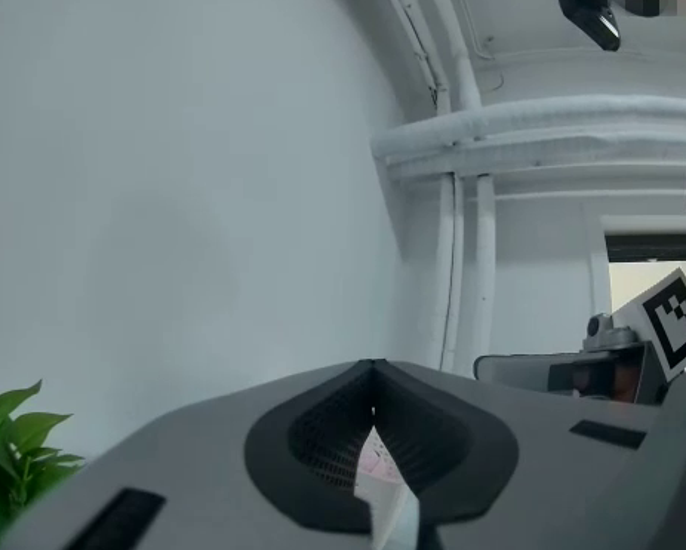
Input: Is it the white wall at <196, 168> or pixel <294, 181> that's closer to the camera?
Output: the white wall at <196, 168>
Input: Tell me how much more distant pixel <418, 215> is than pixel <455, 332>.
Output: 464 millimetres
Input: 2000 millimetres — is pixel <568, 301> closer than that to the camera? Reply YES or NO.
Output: YES
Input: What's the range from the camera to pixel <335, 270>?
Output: 864 millimetres
